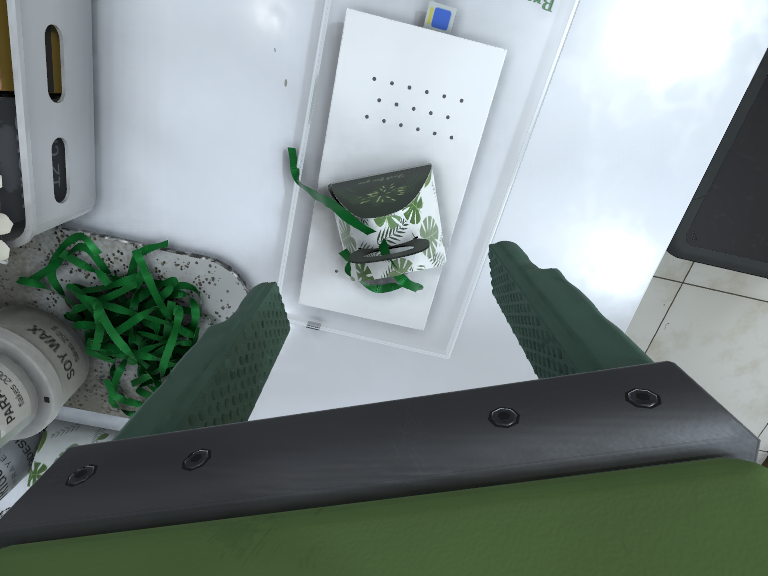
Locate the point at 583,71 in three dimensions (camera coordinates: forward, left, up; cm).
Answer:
(28.0, -13.0, 14.1)

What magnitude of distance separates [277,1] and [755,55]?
306mm

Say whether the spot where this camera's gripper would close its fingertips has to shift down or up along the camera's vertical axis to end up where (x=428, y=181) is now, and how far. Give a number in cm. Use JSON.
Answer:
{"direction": "up", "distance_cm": 6.4}

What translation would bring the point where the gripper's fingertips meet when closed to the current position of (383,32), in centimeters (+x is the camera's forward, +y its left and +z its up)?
(6.5, 0.1, 15.0)

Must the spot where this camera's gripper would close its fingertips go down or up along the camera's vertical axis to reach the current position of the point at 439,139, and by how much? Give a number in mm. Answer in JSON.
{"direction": "up", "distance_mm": 95}

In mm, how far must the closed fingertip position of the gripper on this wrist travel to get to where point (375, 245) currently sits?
60

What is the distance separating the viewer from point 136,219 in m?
0.326

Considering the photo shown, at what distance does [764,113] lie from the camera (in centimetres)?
69.5

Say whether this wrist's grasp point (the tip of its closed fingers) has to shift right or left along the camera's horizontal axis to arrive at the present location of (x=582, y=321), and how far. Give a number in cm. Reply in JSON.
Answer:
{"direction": "right", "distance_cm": 4.9}

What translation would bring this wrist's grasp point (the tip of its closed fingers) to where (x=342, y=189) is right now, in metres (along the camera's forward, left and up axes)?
(0.087, 0.027, 0.063)

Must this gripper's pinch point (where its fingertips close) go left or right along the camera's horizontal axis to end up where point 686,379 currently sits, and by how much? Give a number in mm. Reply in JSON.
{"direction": "right", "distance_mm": 46}

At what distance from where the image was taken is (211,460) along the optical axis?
0.230 feet

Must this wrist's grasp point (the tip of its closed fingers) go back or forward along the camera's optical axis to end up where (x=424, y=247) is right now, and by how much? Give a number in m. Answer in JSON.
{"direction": "forward", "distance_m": 0.040}

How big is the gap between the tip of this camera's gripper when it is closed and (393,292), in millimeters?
129

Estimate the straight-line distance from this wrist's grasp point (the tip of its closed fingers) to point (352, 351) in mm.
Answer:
190

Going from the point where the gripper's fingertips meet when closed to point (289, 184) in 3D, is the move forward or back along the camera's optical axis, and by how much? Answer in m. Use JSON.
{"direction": "forward", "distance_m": 0.127}

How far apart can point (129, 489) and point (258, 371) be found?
0.271 feet

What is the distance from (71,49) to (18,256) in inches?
6.60

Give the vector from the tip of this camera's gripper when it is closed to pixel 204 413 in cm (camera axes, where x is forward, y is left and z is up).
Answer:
(-7.4, 4.7, -3.2)

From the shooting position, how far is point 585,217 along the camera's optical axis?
317 mm
